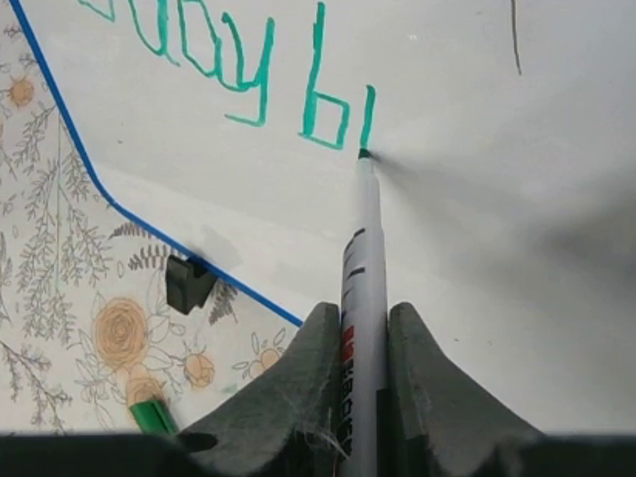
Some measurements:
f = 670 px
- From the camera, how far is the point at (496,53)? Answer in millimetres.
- approx. 141 millimetres
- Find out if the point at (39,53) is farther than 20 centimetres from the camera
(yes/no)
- yes
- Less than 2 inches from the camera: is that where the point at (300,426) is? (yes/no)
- no
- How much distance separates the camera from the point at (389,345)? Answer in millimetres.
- approx. 123 millimetres
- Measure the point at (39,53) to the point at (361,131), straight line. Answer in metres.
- approx. 0.165 metres
